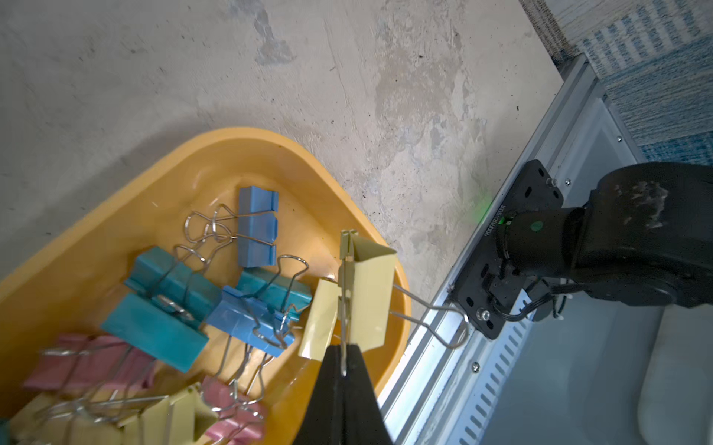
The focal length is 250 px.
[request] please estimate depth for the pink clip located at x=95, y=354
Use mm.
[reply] 139 mm
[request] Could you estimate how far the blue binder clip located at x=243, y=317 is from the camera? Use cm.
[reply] 14.6 cm
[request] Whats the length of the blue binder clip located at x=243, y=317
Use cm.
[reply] 5.2 cm
